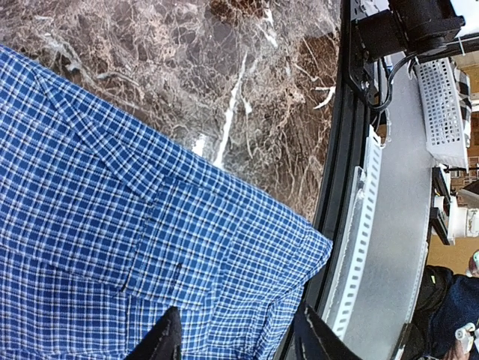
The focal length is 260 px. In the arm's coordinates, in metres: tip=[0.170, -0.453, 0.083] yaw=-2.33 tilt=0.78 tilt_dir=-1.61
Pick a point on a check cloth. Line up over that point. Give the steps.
Check cloth: pixel (123, 228)
Where the gripper would land: (186, 285)
Error right in the picture ≈ -0.030 m
Error up in the picture ≈ 0.032 m
Picture right, in the arm's axes = (cos(yaw), sin(yaw)) = (cos(-2.33), sin(-2.33)) = (-0.688, -0.725)
Picture up, in the arm's axes = (-sin(yaw), cos(yaw)) = (0.725, -0.688)
Move = error right · picture right + error up · picture up = -0.030 · (-0.688, -0.725) + 0.032 · (0.725, -0.688) = (0.044, 0.000) m
Target = tip + move = (0.170, -0.453) + (0.044, 0.000) = (0.214, -0.453) m
Distance to move = √(0.044² + 0.000²) = 0.044 m
Lined up to begin with (within 0.02 m)? 0.044 ≥ 0.02, so no
